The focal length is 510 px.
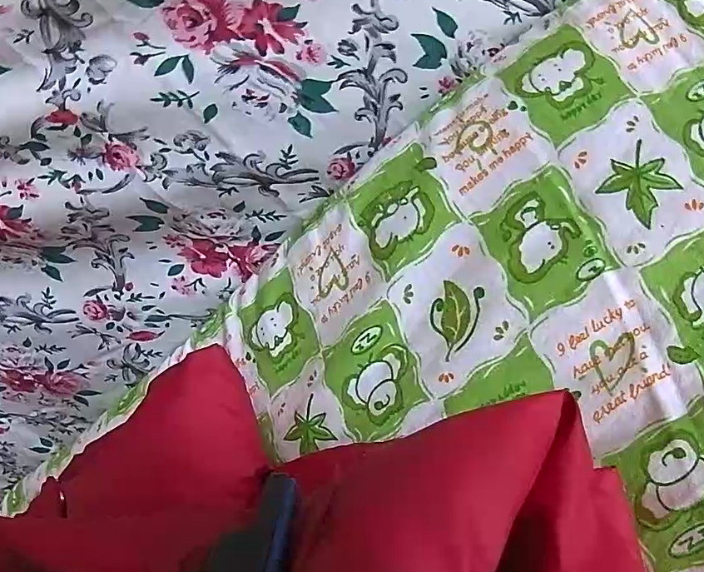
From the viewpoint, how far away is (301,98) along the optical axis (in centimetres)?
20.0

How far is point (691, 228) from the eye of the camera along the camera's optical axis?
0.137 m

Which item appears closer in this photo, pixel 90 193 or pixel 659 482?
pixel 659 482

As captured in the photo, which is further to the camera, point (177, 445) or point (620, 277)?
point (177, 445)

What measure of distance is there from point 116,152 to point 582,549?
0.216 meters

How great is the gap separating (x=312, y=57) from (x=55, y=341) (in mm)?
200

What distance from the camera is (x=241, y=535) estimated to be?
88mm

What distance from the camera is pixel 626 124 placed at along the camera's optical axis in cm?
15.4

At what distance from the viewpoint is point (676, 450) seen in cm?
11.6

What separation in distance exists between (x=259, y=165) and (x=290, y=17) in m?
0.065

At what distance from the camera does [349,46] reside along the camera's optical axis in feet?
0.624

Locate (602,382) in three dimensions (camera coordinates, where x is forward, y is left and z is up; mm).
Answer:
(141, -77, -28)

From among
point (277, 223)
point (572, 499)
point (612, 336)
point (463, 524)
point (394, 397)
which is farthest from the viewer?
point (277, 223)

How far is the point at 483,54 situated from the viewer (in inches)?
7.78

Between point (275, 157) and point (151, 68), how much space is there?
0.217ft

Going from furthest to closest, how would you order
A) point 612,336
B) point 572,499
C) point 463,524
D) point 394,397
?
1. point 394,397
2. point 612,336
3. point 572,499
4. point 463,524

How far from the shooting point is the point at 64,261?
22.5 cm

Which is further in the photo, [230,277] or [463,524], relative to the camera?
[230,277]

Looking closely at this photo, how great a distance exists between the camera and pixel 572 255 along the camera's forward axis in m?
0.158

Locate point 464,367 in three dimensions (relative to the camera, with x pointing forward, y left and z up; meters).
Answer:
(0.171, -0.039, -0.028)

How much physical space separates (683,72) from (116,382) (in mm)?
323

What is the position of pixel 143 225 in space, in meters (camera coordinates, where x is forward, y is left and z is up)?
(0.222, 0.096, 0.030)

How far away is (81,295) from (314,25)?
172 mm
